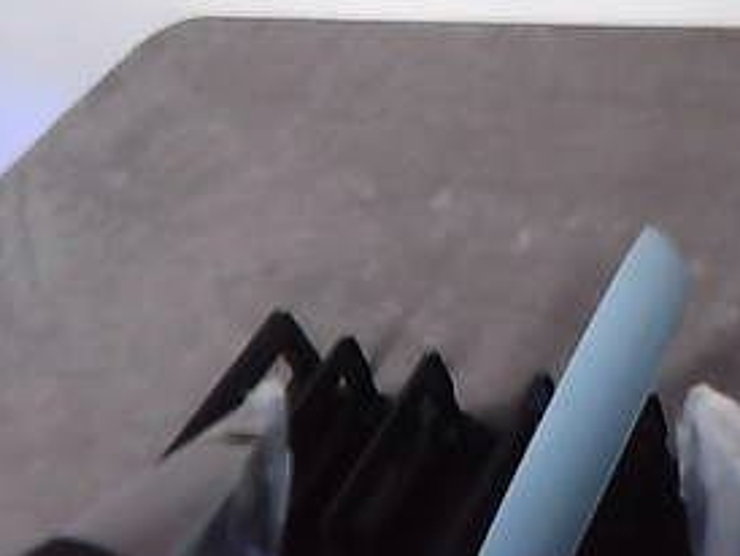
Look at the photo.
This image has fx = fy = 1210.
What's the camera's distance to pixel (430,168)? 831 mm.
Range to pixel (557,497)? 405 mm.
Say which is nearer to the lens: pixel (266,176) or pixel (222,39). Pixel (266,176).
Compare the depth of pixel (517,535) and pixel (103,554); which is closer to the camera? Pixel (103,554).
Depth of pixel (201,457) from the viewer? 114 mm.
